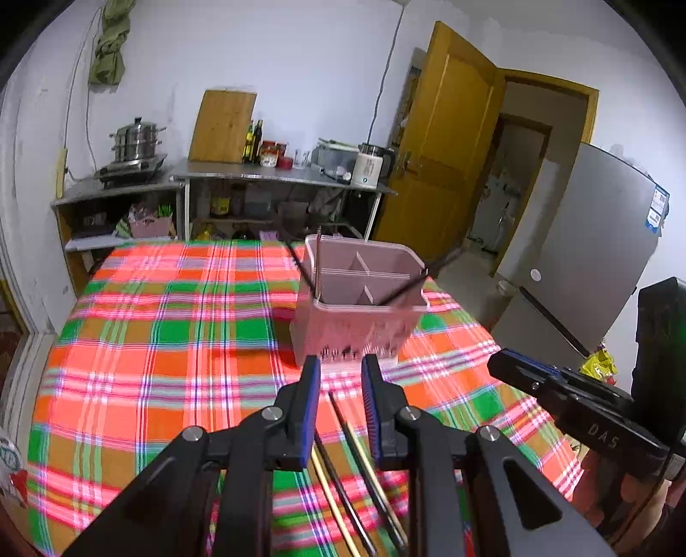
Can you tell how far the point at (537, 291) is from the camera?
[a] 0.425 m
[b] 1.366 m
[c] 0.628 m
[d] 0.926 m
[d] 0.926 m
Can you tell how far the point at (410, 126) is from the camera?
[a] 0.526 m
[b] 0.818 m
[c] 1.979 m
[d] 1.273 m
[d] 1.273 m
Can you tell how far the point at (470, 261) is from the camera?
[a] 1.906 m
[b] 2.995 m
[b] 2.995 m
